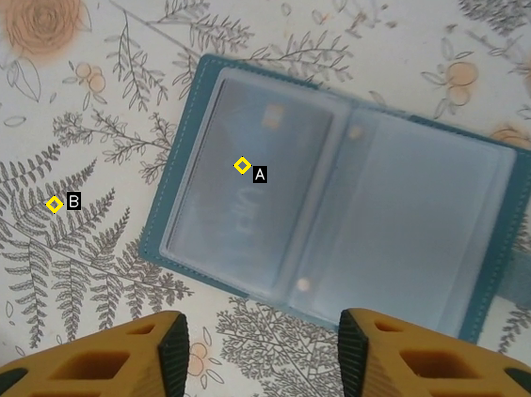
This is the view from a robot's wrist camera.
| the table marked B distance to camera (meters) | 0.19 |
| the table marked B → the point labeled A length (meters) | 0.10 |
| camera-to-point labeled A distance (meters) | 0.17 |
